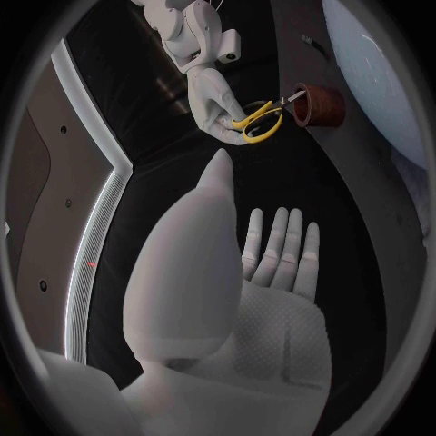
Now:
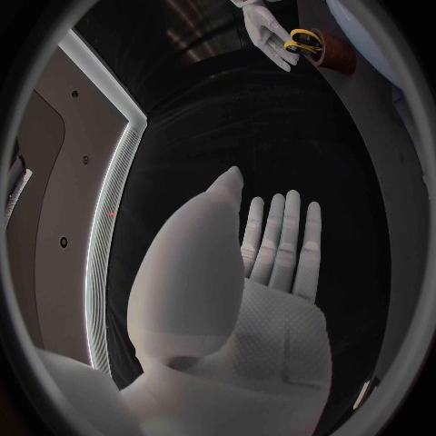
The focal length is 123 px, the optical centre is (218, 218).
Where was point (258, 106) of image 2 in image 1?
[240, 160]
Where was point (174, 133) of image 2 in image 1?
[158, 186]
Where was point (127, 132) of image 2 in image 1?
[112, 178]
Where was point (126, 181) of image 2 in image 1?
[109, 230]
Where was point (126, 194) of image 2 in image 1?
[108, 245]
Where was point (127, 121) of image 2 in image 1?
[112, 167]
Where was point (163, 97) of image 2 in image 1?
[148, 147]
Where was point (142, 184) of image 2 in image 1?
[123, 238]
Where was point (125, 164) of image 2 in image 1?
[108, 212]
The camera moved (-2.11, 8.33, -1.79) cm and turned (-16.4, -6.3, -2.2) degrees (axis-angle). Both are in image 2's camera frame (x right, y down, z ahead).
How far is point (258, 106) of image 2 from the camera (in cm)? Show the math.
Match in image 1: (240, 160)
Lens distortion: too large to triangulate
Depth: about 66.7 cm
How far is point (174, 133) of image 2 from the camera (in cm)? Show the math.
Match in image 1: (158, 186)
Lens distortion: too large to triangulate
Depth: about 93.3 cm
